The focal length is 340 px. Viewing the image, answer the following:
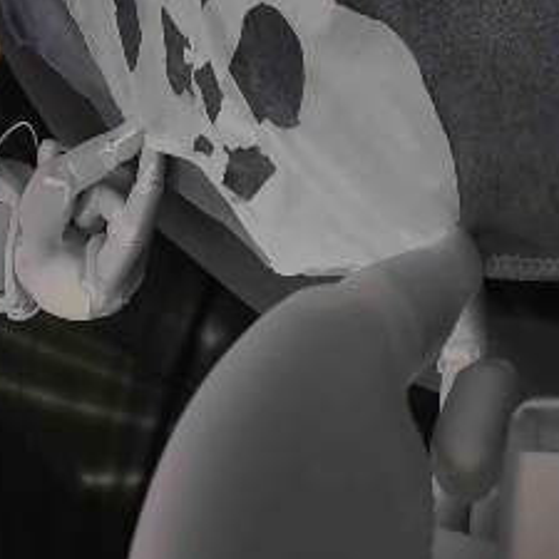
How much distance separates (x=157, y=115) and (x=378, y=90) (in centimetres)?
16.1

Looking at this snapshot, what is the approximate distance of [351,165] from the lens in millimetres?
130

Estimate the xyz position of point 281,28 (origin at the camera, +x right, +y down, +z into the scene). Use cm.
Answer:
(-0.4, -6.4, 10.2)

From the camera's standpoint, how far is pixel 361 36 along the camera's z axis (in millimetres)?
86

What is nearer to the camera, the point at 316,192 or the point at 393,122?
the point at 393,122

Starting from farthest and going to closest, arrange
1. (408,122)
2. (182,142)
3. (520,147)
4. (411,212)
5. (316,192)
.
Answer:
(182,142) → (316,192) → (411,212) → (408,122) → (520,147)

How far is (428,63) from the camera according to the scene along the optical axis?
7.9 centimetres

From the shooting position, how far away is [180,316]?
3.747 feet

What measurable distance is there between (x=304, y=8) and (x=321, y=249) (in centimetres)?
11.7

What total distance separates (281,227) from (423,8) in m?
0.14

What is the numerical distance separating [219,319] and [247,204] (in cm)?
101.7

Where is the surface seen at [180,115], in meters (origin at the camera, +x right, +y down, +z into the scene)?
(-0.060, -0.075, 0.193)

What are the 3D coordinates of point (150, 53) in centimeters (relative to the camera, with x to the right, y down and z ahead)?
(-6.9, -9.0, 16.1)

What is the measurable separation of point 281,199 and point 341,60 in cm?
9.4

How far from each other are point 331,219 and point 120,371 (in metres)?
1.09

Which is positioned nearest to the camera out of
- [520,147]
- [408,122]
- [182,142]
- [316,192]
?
[520,147]

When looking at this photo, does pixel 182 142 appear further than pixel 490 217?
Yes

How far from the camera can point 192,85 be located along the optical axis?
161 mm

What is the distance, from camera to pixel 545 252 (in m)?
0.09

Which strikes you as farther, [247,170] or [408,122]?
[247,170]

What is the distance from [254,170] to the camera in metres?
0.18

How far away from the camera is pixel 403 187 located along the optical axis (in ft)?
0.39

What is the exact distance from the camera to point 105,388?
106.5 cm
